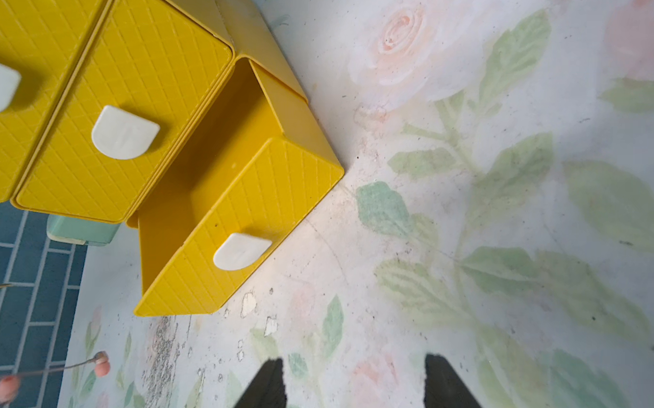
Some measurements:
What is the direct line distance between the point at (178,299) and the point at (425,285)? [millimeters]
196 mm.

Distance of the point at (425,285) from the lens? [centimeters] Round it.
18 cm.

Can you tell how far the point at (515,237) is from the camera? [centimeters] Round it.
16 cm.

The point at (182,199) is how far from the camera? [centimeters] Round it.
36 cm.

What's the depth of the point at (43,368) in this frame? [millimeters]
603 mm.

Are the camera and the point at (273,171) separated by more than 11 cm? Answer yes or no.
Yes.

